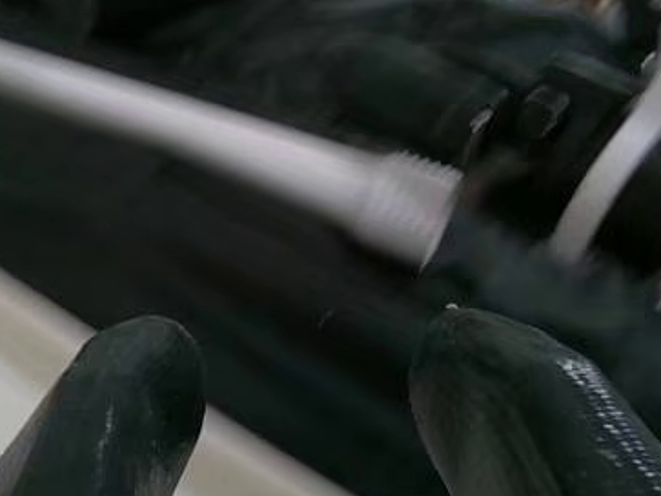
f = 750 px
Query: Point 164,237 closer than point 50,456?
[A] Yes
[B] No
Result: B
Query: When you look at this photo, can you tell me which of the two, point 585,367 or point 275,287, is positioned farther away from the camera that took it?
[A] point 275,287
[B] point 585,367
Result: A
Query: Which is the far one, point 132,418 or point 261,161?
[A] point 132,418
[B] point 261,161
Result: B
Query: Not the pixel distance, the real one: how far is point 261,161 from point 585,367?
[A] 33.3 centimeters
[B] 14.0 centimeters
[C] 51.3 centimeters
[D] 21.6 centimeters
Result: A
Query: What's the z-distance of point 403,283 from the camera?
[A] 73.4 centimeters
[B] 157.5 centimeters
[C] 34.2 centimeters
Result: C
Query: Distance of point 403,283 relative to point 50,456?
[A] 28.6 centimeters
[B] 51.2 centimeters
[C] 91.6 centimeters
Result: A
